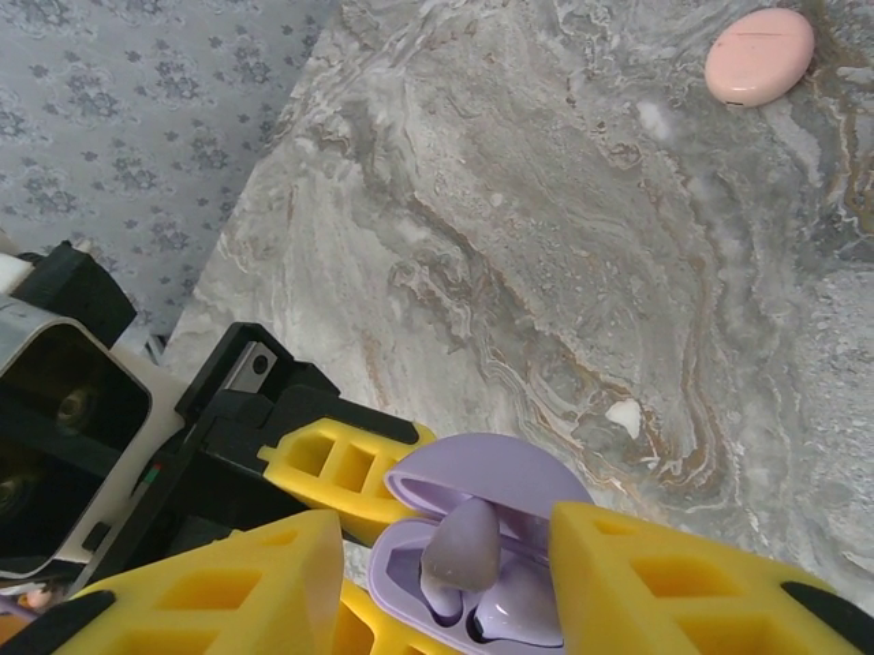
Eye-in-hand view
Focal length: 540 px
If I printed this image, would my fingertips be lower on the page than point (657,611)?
no

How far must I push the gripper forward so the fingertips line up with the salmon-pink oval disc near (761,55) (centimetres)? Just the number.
23.4

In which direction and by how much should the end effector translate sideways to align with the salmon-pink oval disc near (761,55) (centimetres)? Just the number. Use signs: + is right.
+16.5

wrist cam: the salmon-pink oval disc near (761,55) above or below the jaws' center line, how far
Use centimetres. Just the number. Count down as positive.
-8.3

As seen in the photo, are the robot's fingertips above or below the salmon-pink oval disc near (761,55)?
below

